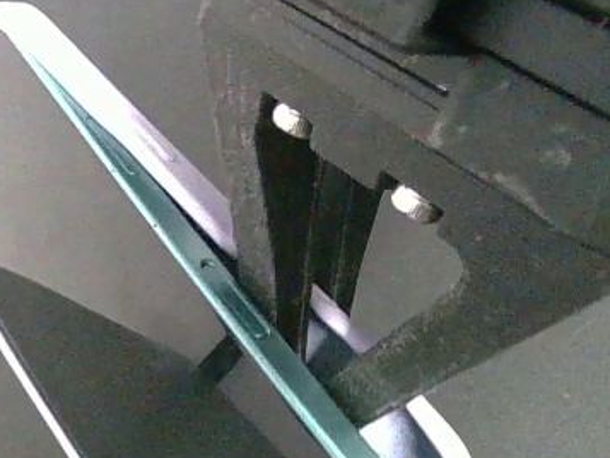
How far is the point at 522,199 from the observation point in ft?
0.190

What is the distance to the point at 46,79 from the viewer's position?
0.475ft

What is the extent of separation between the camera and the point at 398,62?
2.97 inches

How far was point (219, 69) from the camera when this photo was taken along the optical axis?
3.81 inches

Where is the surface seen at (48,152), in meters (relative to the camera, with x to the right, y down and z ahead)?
(-0.059, -0.018, 0.152)

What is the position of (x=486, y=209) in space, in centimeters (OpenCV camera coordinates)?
(1.9, -0.2, 7.5)

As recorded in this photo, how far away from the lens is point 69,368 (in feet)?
0.540

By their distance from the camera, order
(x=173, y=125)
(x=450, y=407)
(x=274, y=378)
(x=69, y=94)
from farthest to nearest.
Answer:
1. (x=173, y=125)
2. (x=450, y=407)
3. (x=69, y=94)
4. (x=274, y=378)

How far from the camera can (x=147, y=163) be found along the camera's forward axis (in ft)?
0.442

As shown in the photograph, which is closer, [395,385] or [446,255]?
[395,385]

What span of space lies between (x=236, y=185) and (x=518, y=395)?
151mm

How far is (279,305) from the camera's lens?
114 mm

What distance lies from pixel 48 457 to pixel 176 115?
0.160 m

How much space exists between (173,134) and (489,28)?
0.260 metres

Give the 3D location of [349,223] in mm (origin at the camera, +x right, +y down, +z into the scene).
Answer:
(8, -1, 126)

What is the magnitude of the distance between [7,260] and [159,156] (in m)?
0.071

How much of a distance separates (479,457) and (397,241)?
83mm

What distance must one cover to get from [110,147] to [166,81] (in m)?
0.196

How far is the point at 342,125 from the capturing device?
84 millimetres

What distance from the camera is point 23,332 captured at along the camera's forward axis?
173mm

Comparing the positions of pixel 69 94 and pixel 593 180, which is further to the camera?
pixel 69 94

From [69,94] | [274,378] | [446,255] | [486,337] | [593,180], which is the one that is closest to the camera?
[593,180]
